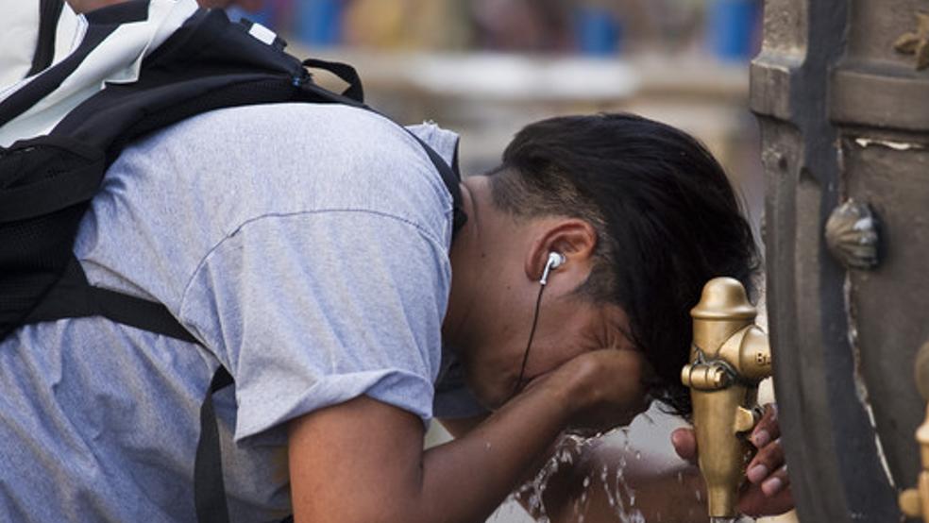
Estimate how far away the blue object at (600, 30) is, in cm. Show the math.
Edges: (597, 6), (597, 55)
Actual size ≈ 25.4 cm
Size in pixels = 55 - 6 = 49 px
Focal length ≈ 4070 px
Distance from the camera = focal length × actual size / size in pixels = 4070 × 25.4 / 49 = 2109.8 cm
